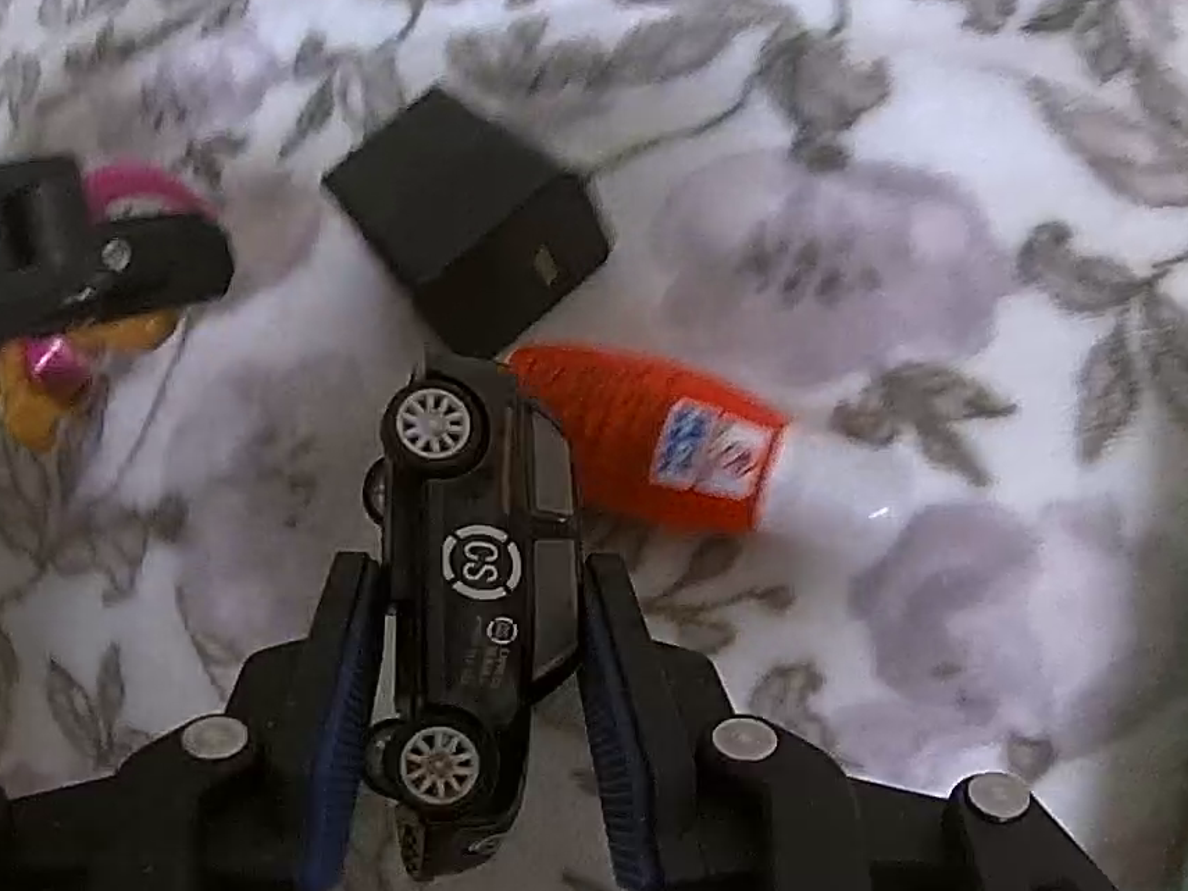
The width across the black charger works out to 3.9 cm.
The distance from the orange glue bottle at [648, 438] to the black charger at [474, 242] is 4.9 cm.
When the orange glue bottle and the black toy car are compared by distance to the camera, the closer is the black toy car.
